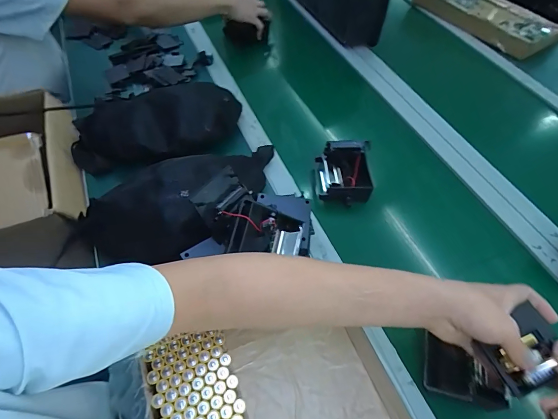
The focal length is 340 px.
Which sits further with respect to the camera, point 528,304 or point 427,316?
point 528,304

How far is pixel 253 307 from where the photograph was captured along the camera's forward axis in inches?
12.92

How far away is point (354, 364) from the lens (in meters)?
0.427

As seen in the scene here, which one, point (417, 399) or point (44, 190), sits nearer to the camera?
point (417, 399)

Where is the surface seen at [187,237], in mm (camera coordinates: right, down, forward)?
(-121, 38, 447)

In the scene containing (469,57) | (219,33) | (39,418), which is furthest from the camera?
(219,33)

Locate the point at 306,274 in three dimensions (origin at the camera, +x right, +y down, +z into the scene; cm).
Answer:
(2.8, 6.5, 33.8)

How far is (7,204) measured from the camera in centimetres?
50.1

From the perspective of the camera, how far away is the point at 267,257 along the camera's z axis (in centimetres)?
35.3

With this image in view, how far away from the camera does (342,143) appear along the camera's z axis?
593 mm

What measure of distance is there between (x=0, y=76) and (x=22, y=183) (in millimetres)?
360

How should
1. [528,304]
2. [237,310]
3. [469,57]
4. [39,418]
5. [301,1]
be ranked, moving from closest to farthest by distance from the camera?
[39,418]
[237,310]
[528,304]
[469,57]
[301,1]

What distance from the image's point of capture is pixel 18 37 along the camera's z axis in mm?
636

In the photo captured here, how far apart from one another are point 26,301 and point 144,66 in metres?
0.716

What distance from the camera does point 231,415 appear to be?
1.150 feet

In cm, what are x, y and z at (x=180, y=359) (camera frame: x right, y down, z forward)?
(-11.1, 17.0, 38.0)

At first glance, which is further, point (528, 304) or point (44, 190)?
point (44, 190)

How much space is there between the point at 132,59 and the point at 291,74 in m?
0.491

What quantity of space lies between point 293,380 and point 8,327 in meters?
0.312

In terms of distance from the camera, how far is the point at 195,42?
94.6 cm

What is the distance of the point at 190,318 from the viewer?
32.2cm

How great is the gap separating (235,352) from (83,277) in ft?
0.764

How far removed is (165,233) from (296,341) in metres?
0.219
